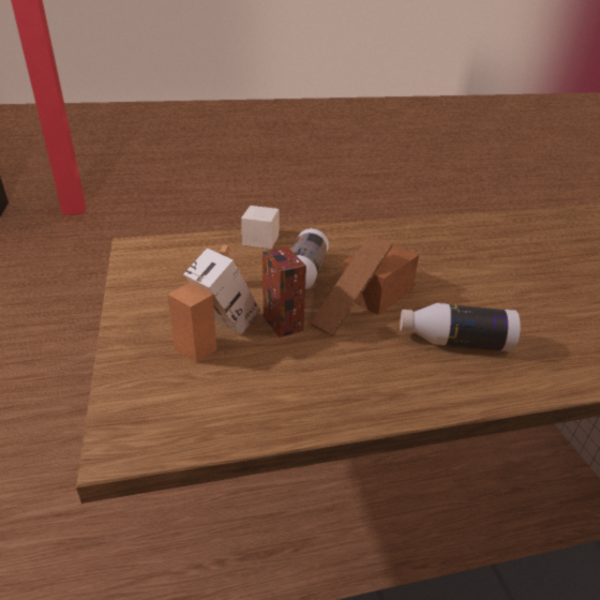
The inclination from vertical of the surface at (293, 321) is 0 deg.
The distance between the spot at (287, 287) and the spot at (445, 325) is 21.3 centimeters.
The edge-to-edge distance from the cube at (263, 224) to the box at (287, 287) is 19.3 centimeters.
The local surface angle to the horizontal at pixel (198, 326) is 90 deg.
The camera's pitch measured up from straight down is 56 deg.
